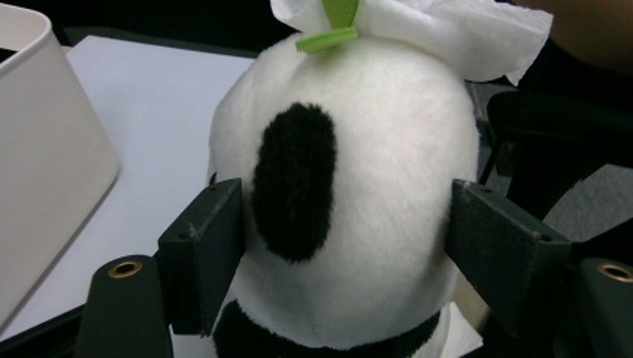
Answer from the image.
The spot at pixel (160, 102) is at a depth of 16 inches.
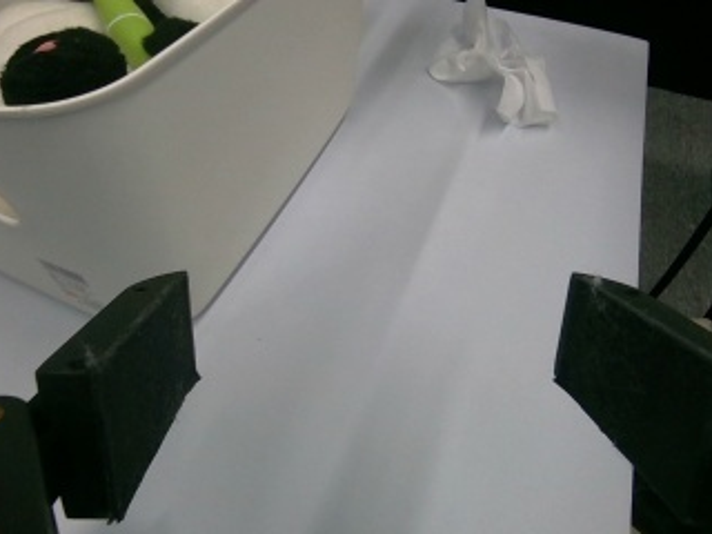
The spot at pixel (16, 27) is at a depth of 8 inches.
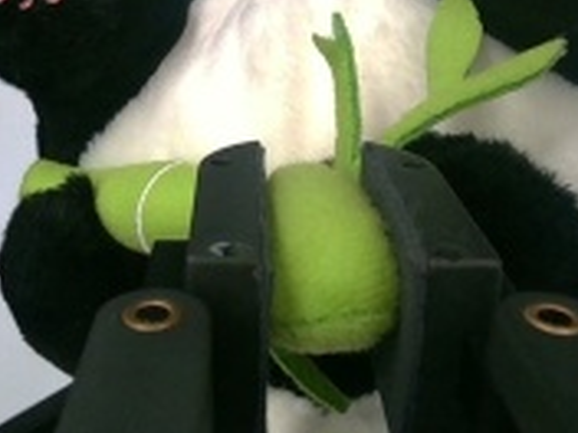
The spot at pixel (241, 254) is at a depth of 3 inches.
